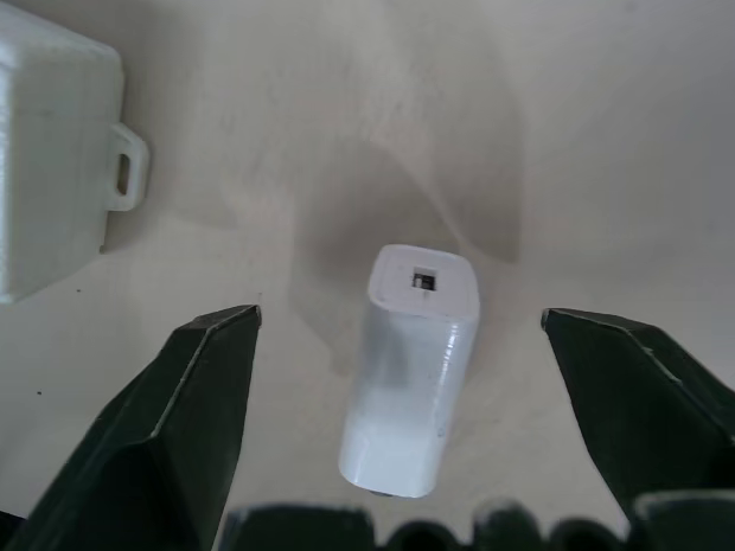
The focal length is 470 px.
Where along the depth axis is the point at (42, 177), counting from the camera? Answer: 95 mm
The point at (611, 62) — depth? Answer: 106 mm
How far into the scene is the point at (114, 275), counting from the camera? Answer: 140 mm
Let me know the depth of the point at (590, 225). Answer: 120 mm
